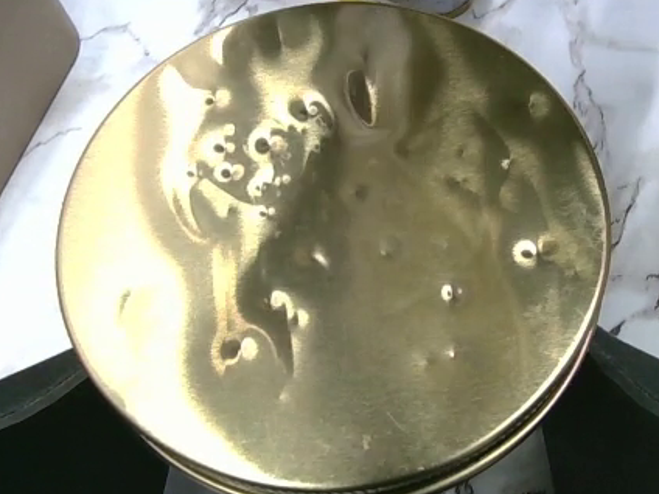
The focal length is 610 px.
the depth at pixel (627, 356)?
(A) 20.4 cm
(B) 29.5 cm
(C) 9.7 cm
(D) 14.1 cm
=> C
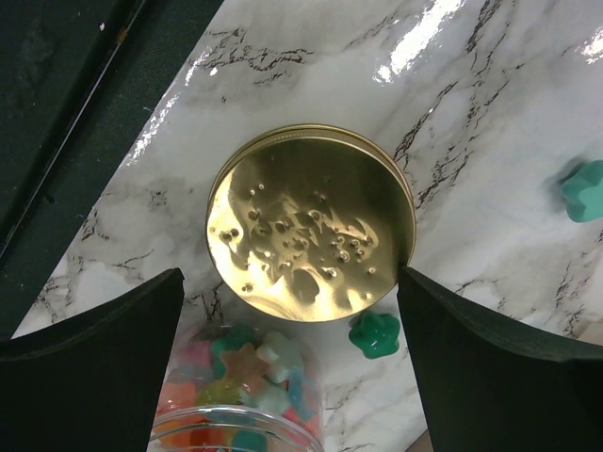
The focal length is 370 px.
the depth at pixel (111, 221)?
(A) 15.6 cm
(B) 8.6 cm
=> A
